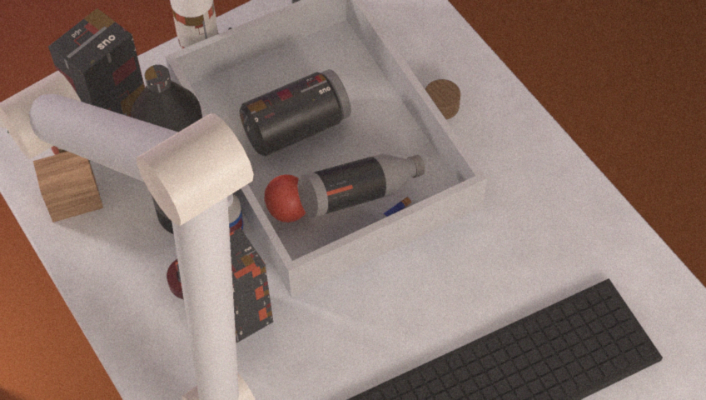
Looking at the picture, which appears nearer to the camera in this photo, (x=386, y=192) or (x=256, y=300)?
(x=256, y=300)

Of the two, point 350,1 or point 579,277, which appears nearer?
point 579,277

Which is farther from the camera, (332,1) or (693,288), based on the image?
(332,1)

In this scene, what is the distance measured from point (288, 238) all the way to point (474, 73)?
39.4 centimetres

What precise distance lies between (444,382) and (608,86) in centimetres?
127.9

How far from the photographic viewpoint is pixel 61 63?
68.14 inches

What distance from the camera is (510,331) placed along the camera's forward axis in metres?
1.659

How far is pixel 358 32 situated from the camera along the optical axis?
75.73 inches

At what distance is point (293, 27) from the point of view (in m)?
1.905

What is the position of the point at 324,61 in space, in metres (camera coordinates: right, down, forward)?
(-0.043, -0.209, 1.911)

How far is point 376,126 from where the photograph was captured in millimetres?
1847

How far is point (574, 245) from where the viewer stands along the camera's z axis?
1743 millimetres

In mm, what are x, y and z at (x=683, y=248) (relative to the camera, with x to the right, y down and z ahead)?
(657, 97, 2512)

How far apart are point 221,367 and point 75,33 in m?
0.659

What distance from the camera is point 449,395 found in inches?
63.51

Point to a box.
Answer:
(100, 63)

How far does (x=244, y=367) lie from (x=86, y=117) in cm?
67.1

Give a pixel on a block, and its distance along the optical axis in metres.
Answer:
(67, 185), 1.709 metres

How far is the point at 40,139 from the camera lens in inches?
45.18
